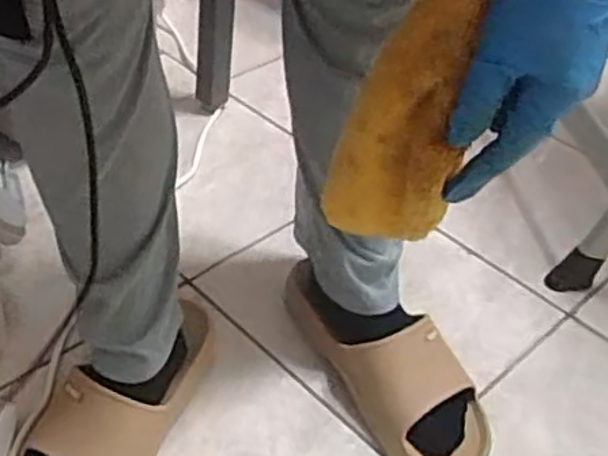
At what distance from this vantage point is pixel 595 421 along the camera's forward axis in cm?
81.1

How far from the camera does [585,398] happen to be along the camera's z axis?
0.830 meters

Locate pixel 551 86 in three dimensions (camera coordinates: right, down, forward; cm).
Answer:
(11.7, -6.9, 39.0)

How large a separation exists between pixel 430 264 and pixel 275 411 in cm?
29.6

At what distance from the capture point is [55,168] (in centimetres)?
54.1

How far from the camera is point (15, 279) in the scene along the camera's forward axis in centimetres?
82.7

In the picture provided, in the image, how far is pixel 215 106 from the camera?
3.626 ft

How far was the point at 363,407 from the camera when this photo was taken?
749 mm

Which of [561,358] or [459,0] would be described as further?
[561,358]

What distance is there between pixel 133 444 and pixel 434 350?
300mm

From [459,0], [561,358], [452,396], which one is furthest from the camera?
[561,358]

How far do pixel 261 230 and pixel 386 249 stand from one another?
26.1 centimetres

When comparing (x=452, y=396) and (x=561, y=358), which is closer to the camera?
(x=452, y=396)

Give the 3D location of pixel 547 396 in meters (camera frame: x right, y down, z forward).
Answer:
(0.240, 0.168, 0.824)

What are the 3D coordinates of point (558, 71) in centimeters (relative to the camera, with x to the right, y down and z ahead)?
(11.9, -7.5, 38.7)

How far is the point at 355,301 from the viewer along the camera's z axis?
0.749m

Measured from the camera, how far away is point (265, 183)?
102.5 centimetres

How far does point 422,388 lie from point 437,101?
0.388 metres

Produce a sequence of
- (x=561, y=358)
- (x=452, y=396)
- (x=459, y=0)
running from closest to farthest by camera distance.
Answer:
(x=459, y=0) → (x=452, y=396) → (x=561, y=358)

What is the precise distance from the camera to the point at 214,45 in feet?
3.421

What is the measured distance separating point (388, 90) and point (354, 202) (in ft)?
0.260

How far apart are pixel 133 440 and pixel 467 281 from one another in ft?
1.475
